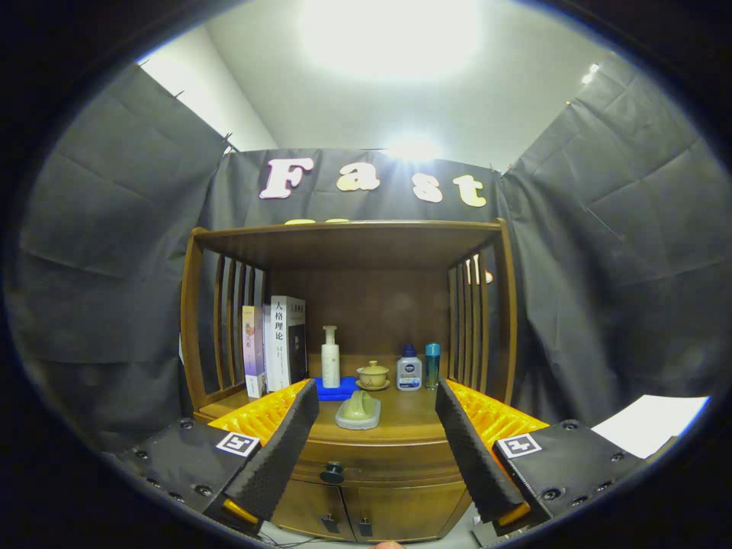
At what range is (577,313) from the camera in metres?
0.744

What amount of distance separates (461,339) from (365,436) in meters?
0.343

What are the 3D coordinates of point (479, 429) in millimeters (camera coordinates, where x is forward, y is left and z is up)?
(78, -47, -75)

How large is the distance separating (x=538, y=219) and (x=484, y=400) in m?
1.463

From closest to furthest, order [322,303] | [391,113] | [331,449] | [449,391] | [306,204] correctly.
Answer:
[449,391] < [331,449] < [322,303] < [306,204] < [391,113]

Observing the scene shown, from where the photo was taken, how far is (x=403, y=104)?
7.073 ft

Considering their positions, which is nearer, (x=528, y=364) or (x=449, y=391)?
(x=449, y=391)

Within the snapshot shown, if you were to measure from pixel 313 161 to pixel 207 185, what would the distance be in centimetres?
68.8

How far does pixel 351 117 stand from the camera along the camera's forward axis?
2439 mm

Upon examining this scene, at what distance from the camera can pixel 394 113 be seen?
2327 millimetres

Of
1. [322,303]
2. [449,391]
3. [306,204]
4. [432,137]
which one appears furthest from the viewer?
[432,137]

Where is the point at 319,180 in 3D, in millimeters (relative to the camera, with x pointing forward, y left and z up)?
(1388, 288, 647)

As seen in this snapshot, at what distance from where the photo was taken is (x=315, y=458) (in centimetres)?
27.9

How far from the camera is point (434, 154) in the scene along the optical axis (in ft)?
8.816

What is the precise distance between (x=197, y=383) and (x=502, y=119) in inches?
133.68

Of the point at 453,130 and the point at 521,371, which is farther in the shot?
the point at 453,130

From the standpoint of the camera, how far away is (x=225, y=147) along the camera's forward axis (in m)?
1.348

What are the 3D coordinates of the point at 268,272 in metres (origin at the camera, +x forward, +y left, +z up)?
(0.723, 0.296, 0.009)

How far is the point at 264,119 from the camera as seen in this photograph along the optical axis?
2.340 m

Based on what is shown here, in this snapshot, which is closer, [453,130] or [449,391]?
[449,391]

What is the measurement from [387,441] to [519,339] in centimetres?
98.9

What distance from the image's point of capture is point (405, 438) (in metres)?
0.306

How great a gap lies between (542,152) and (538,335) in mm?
1236
